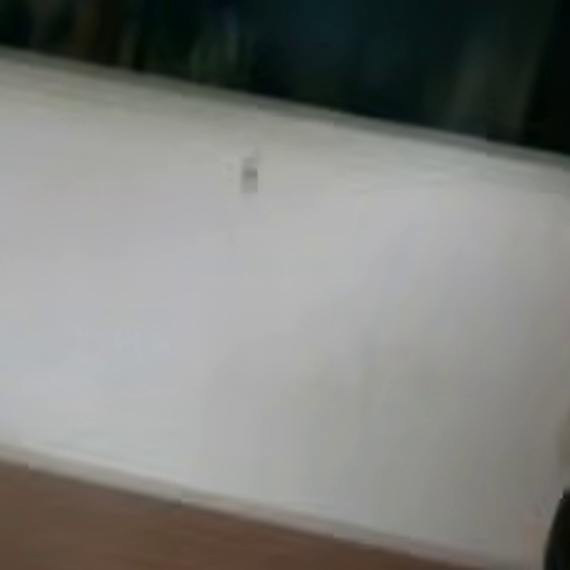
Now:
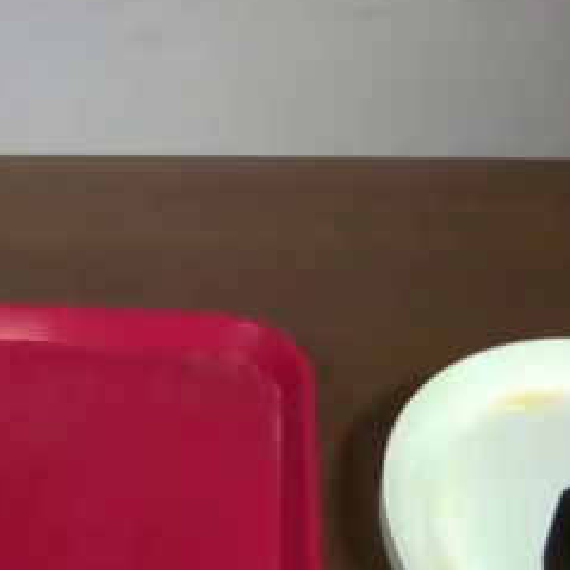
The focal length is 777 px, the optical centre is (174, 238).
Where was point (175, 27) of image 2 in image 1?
[150, 388]
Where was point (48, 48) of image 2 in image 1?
[50, 381]
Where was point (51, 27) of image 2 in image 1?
[56, 367]
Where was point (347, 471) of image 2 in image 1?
out of view
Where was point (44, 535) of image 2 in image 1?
out of view
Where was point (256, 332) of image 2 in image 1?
out of view
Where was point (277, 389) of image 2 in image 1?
out of view
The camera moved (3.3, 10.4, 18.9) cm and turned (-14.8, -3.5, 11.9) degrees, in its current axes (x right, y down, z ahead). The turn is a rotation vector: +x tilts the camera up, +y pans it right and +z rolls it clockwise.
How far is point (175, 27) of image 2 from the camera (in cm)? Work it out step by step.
Match in image 1: (150, 388)
Lens distortion: small
Corrected for the turn = (150, 388) rotated by (14.8, 3.5, -11.9) degrees = (208, 184)
Disparity in y = 184 - 27 = 157 px
Pixels from centre = 184 - 238 = -54 px
Depth = (focal length * move down - pixels from centre * move ahead) / disparity = (777 * 10.4 - (-54) * 18.9) / 157 = (8080.8 - (-1020.6)) / 157 = 9101.4 / 157 = 58.0 cm
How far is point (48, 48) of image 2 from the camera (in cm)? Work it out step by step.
Match in image 1: (50, 381)
Lens distortion: small
Corrected for the turn = (50, 381) rotated by (14.8, 3.5, -11.9) degrees = (111, 197)
Disparity in y = 197 - 48 = 149 px
Pixels from centre = 197 - 238 = -41 px
Depth = (focal length * move down - pixels from centre * move ahead) / disparity = (777 * 10.4 - (-41) * 18.9) / 149 = (8080.8 - (-774.9)) / 149 = 8855.7 / 149 = 59.4 cm
